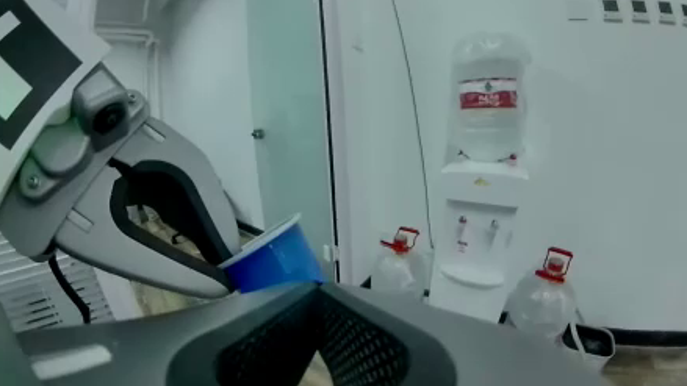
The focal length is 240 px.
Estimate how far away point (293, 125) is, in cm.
131.2
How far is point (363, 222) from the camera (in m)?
1.276
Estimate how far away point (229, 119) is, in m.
2.077
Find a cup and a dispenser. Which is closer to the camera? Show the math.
Cup: pixel (277, 258), depth ≈ 13.1 cm
Dispenser: pixel (484, 185), depth ≈ 69.3 cm
Comparison: 13.1 < 69.3
Closer: cup
